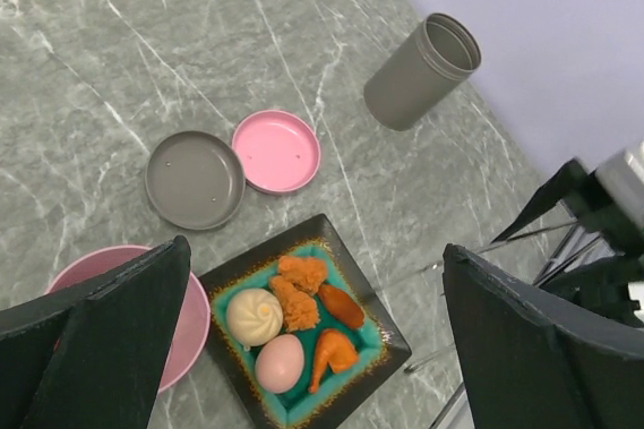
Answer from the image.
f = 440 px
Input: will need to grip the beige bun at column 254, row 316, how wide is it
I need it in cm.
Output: 5.5 centimeters.
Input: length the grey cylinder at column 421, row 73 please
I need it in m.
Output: 0.187 meters.
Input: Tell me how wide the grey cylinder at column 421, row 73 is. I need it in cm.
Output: 9.8 centimeters.
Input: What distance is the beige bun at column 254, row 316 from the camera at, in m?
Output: 0.440 meters.
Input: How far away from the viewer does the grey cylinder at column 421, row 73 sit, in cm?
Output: 61.3 centimeters.
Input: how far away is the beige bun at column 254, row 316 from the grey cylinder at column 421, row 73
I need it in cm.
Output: 39.5 centimeters.
